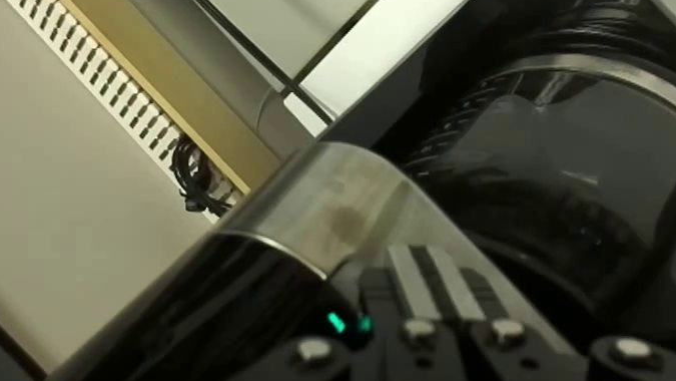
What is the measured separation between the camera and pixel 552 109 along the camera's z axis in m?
0.30

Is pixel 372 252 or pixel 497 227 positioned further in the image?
pixel 497 227

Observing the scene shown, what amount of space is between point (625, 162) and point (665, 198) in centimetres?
1.8

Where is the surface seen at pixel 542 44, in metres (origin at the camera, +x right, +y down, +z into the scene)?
(0.091, -0.065, 0.339)

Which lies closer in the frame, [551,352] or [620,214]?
[551,352]

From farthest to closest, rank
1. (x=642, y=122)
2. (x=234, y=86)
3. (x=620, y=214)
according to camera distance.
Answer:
(x=234, y=86) > (x=642, y=122) > (x=620, y=214)

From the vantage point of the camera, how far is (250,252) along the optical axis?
169 millimetres

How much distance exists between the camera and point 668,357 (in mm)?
124

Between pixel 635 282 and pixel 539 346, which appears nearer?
pixel 539 346

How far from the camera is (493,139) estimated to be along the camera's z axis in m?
0.29

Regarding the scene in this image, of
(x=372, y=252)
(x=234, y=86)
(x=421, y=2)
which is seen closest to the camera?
(x=372, y=252)

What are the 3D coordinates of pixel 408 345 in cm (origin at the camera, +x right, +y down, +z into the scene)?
(1.2, 2.7, 12.6)

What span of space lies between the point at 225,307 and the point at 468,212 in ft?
0.39

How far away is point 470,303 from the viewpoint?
0.14m

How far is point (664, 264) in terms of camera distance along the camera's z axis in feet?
0.82

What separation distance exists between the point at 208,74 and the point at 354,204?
0.48 m

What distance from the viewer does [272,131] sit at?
0.63 meters

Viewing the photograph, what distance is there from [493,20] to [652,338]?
6.94 inches

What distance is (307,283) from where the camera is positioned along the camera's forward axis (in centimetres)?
16.6

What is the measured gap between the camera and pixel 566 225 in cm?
25.1

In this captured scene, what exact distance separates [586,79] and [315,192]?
0.555ft

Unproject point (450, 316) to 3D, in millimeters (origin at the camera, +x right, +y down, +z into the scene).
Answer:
(21, 24, 139)

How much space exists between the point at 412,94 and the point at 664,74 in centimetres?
11.5
